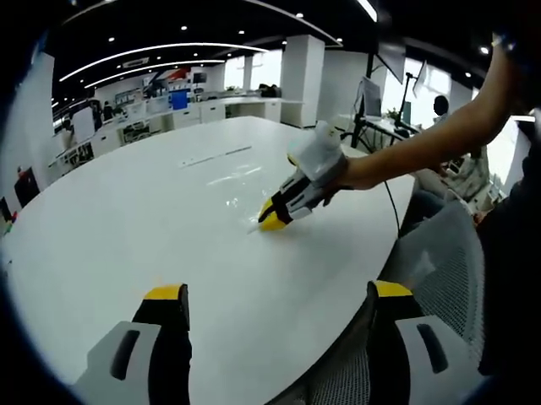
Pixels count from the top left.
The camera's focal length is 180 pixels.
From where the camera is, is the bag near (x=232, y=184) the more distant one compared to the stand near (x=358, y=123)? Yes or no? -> No.
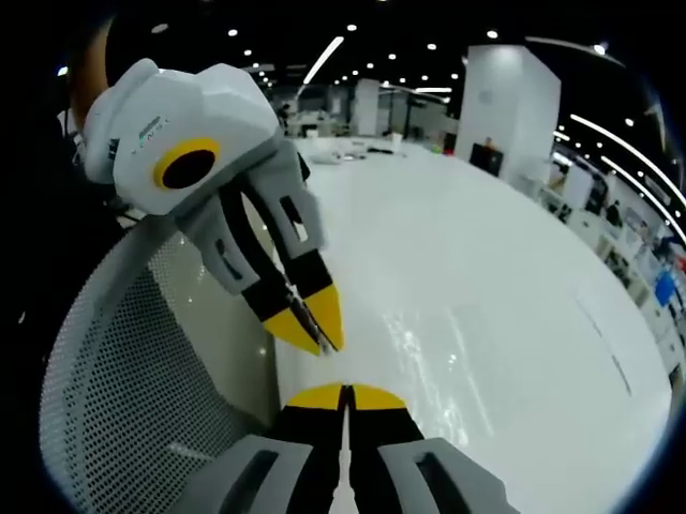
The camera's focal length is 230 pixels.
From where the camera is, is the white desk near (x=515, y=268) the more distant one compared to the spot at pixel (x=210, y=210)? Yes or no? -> Yes.
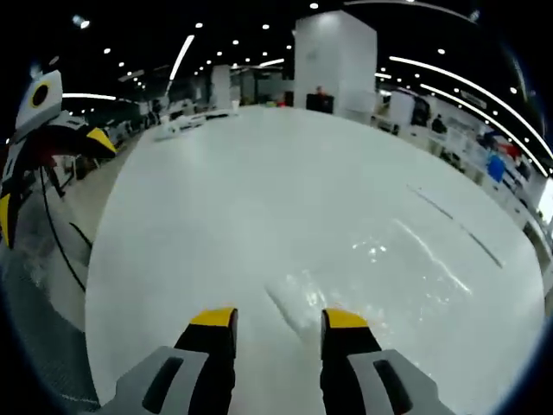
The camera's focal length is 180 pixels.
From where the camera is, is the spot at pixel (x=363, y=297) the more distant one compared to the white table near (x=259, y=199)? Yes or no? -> No.
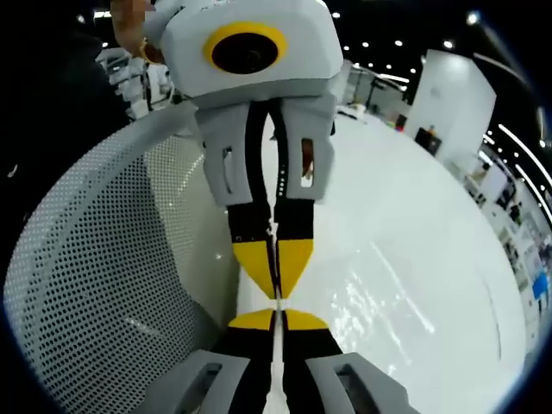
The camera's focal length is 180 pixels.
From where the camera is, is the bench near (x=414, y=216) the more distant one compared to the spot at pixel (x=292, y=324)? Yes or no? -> Yes.
